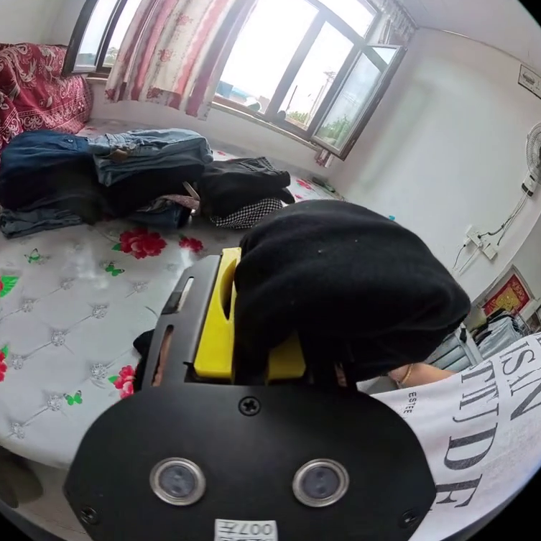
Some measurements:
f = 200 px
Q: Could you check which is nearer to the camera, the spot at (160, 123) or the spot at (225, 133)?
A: spot at (160, 123)
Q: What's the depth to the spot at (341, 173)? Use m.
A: 2.48
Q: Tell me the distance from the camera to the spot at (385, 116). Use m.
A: 1.83
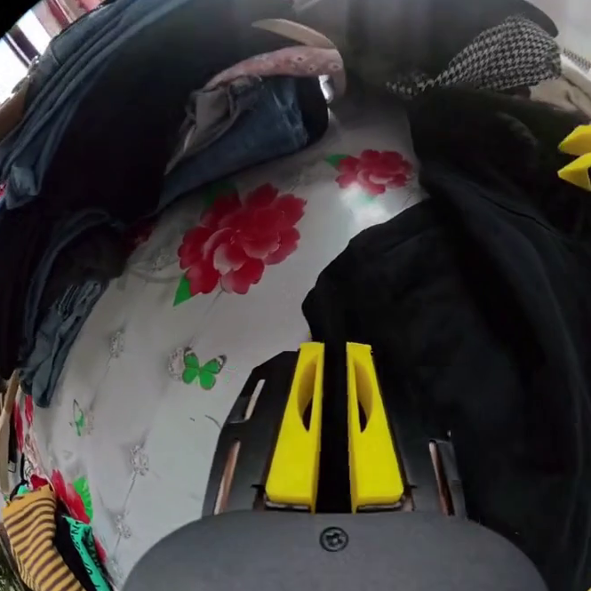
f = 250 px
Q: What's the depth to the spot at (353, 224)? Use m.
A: 0.26
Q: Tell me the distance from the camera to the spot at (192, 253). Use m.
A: 0.32
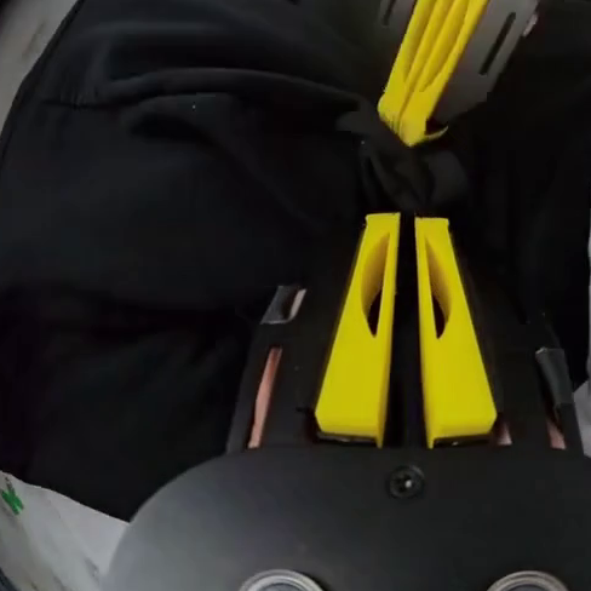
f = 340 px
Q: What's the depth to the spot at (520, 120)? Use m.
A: 0.19
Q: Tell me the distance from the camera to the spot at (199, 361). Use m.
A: 0.22
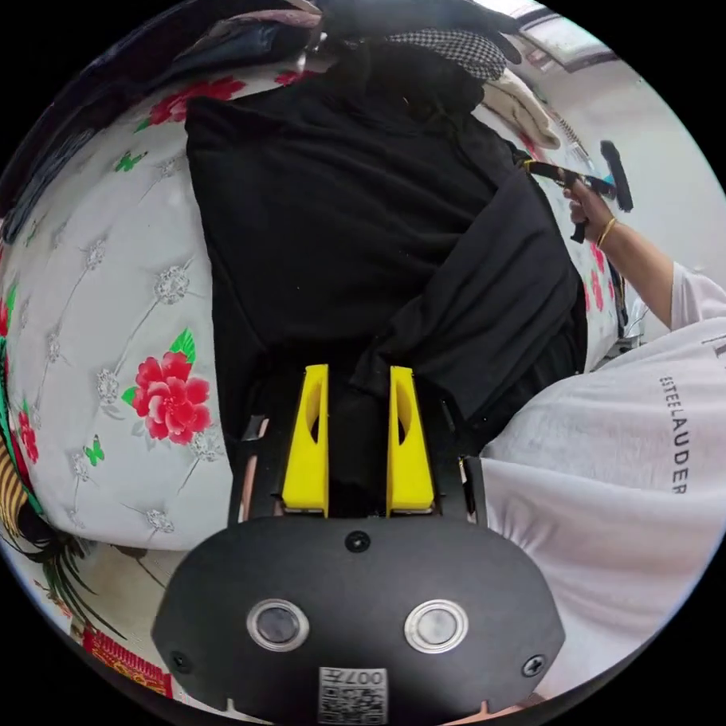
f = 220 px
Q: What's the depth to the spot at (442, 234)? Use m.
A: 0.21
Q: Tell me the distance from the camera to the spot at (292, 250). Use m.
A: 0.17
